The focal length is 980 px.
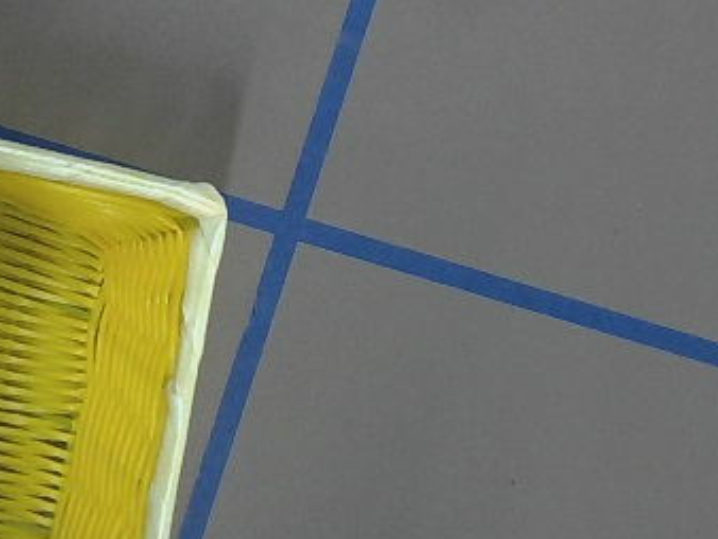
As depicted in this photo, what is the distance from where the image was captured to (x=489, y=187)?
413 mm

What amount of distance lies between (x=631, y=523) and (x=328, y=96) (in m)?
0.228

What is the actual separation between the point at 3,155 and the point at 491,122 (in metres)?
0.201

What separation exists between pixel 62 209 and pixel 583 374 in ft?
0.755

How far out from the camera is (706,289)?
1.445ft

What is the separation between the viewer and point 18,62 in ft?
1.198

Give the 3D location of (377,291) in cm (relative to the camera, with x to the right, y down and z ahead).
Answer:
(0.7, 0.9, 40.9)

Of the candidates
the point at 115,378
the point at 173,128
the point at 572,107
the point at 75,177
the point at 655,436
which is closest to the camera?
the point at 75,177

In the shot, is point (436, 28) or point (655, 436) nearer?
point (436, 28)

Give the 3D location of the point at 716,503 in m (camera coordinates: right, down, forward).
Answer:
(0.155, 0.102, 0.458)

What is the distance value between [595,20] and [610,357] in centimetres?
14.3

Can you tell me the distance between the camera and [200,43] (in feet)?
1.242

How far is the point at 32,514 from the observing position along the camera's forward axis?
0.383 metres

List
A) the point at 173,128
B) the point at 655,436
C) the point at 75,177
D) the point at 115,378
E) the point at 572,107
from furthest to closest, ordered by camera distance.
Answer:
the point at 655,436, the point at 572,107, the point at 173,128, the point at 115,378, the point at 75,177

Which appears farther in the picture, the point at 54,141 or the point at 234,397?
the point at 234,397

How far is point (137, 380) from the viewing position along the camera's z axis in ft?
1.129

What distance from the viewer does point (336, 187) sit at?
15.73 inches

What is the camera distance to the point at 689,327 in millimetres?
442

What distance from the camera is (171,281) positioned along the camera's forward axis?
0.327m

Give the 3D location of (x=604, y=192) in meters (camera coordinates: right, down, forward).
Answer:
(0.102, -0.033, 0.424)

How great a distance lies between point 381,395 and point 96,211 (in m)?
0.149

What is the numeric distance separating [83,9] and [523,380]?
23.8 cm
